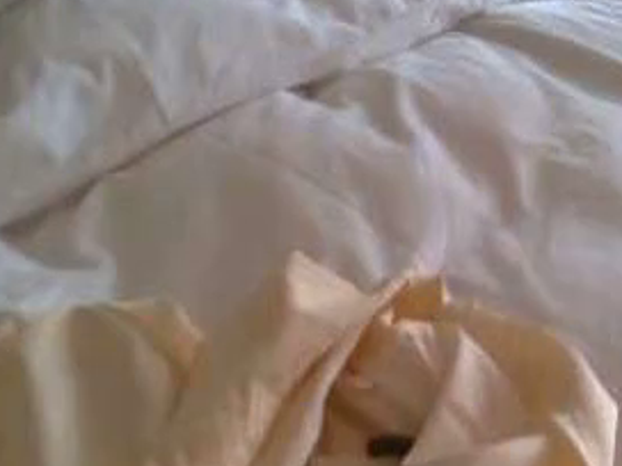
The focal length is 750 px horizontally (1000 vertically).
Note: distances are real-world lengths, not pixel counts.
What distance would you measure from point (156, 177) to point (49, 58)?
0.383 ft

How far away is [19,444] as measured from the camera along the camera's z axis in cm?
37.7

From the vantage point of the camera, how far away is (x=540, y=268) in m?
0.541

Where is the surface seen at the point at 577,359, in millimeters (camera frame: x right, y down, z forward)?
(155, 55, 414)

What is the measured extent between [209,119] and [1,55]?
0.553 feet

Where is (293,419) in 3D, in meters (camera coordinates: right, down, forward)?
(-0.008, 0.075, 0.393)

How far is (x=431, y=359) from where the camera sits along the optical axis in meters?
0.438

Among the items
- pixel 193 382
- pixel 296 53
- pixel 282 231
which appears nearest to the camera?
pixel 193 382

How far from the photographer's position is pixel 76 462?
1.220 ft

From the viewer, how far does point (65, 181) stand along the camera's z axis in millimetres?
617

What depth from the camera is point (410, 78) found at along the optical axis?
2.541ft

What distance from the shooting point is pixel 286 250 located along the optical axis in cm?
54.5

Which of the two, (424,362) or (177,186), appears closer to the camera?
(424,362)

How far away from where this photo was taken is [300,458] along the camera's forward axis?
37.7cm

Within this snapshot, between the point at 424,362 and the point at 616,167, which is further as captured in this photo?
the point at 616,167

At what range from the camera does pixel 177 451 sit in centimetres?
36.7

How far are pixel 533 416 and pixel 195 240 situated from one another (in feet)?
0.910

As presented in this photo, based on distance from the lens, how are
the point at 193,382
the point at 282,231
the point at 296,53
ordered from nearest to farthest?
1. the point at 193,382
2. the point at 282,231
3. the point at 296,53

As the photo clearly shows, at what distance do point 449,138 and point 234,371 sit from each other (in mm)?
358

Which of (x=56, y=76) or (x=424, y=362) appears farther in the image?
(x=56, y=76)

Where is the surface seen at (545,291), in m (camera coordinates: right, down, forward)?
(0.168, 0.031, 0.516)

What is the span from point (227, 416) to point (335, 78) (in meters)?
0.459

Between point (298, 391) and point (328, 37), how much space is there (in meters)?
0.468
